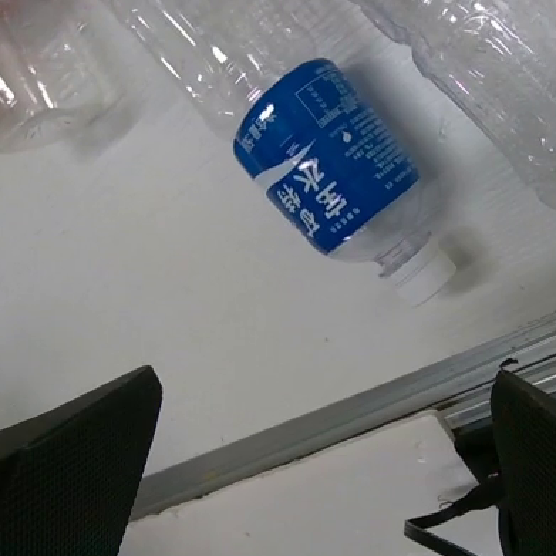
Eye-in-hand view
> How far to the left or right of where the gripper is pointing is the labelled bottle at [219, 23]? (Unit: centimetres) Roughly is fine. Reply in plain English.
In the left-right direction, the labelled bottle at [219, 23] is displaced from the claw by 6 centimetres to the left.
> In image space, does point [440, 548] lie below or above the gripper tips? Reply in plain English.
Point [440, 548] appears below the gripper tips in the photo.
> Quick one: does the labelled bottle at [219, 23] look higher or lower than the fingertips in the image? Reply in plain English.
In the image, the labelled bottle at [219, 23] appears higher than the fingertips.
